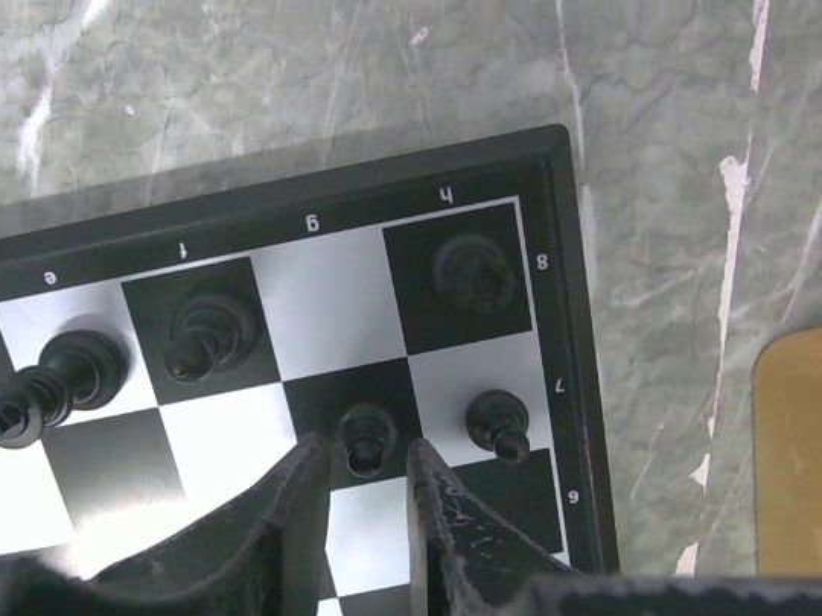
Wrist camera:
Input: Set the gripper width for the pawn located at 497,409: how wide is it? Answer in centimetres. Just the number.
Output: 1.5
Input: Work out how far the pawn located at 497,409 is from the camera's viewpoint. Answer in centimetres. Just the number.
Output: 16.1
